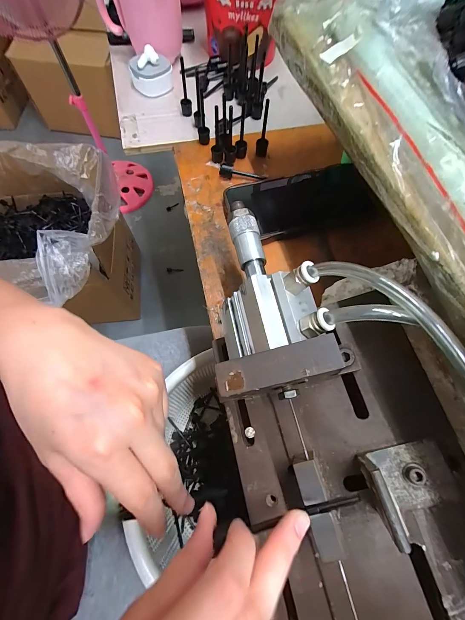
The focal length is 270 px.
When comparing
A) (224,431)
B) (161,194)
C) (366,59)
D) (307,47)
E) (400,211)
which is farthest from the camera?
(161,194)

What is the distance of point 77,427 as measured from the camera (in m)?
0.134

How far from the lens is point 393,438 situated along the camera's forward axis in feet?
0.607

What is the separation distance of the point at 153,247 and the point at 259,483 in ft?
3.427

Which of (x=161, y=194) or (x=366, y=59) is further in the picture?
(x=161, y=194)

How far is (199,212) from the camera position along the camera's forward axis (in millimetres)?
314

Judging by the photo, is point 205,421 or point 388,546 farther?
point 205,421

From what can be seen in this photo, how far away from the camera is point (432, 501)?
16.6cm

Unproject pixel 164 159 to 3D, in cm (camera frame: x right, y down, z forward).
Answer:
(-29.7, -65.4, 118.8)

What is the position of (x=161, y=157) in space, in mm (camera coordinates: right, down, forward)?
(-308, -660, 1182)

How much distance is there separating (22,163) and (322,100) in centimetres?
85.2

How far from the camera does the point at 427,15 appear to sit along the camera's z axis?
0.707ft

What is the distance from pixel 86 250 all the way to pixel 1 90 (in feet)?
4.358

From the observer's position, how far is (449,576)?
15.8 cm

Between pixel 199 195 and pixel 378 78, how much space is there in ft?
0.660

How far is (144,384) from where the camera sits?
0.160 metres

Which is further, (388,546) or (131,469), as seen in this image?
(388,546)

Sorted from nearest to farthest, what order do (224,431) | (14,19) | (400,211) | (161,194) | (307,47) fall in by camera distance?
1. (400,211)
2. (307,47)
3. (224,431)
4. (14,19)
5. (161,194)

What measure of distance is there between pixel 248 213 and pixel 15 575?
361 millimetres

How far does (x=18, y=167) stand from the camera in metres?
0.741

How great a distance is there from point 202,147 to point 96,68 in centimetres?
114.5

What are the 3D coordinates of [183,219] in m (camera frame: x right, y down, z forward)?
(-0.209, -0.386, 1.160)

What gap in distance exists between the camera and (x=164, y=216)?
1.195 m
